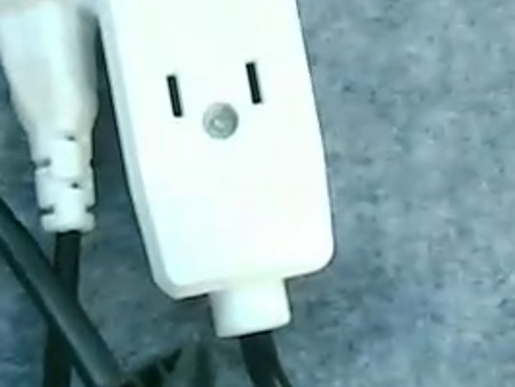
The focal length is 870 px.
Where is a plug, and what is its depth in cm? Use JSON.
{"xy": [204, 39], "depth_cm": 12.8}
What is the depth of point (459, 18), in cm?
15.5
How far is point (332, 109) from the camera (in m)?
0.149
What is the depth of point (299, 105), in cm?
13.0
